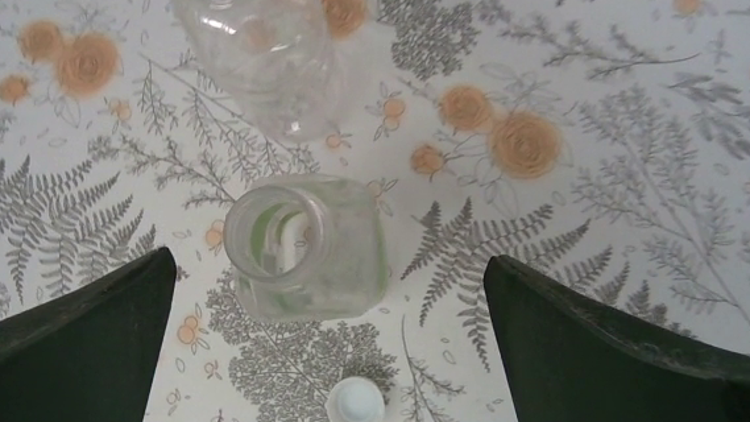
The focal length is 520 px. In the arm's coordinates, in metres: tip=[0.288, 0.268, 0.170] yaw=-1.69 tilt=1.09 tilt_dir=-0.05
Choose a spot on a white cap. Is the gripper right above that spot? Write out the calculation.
White cap: at (356, 402)
Where the gripper would land: (369, 286)
Gap right in the picture ≈ -0.009 m
Gap up in the picture ≈ -0.062 m
Picture right, in the arm's axes = (cos(yaw), sin(yaw)) = (cos(-1.69), sin(-1.69)) = (-0.119, -0.993)
Picture up, in the arm's axes = (-sin(yaw), cos(yaw)) = (0.993, -0.119)
Move = gap right × picture right + gap up × picture up = -0.009 × (-0.119, -0.993) + (-0.062) × (0.993, -0.119) = (-0.060, 0.016) m
Target = tip + move = (0.288, 0.268) + (-0.060, 0.016) = (0.228, 0.284) m
Distance to move = √((-0.060)² + 0.016²) = 0.062 m
Lined up (within 0.02 m)? 0.062 ≥ 0.02, so no
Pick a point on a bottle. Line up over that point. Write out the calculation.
Bottle: at (251, 17)
Where the gripper would land: (369, 286)
Gap right in the picture ≈ -0.036 m
Gap up in the picture ≈ 0.099 m
Picture right, in the arm's axes = (cos(yaw), sin(yaw)) = (cos(-1.69), sin(-1.69)) = (-0.119, -0.993)
Picture up, in the arm's axes = (-sin(yaw), cos(yaw)) = (0.993, -0.119)
Move = gap right × picture right + gap up × picture up = -0.036 × (-0.119, -0.993) + 0.099 × (0.993, -0.119) = (0.103, 0.024) m
Target = tip + move = (0.288, 0.268) + (0.103, 0.024) = (0.391, 0.292) m
Distance to move = √(0.103² + 0.024²) = 0.106 m
Lined up already (within 0.02 m)? 0.106 ≥ 0.02, so no
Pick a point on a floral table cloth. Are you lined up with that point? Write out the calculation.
Floral table cloth: at (550, 34)
Where the gripper would land: (369, 286)
Gap right in the picture ≈ 0.111 m
Gap up in the picture ≈ 0.151 m
Picture right, in the arm's axes = (cos(yaw), sin(yaw)) = (cos(-1.69), sin(-1.69)) = (-0.119, -0.993)
Picture up, in the arm's axes = (-sin(yaw), cos(yaw)) = (0.993, -0.119)
Move = gap right × picture right + gap up × picture up = 0.111 × (-0.119, -0.993) + 0.151 × (0.993, -0.119) = (0.137, -0.128) m
Target = tip + move = (0.288, 0.268) + (0.137, -0.128) = (0.425, 0.140) m
Distance to move = √(0.137² + (-0.128)²) = 0.187 m
Lined up (within 0.02 m)? 0.187 ≥ 0.02, so no
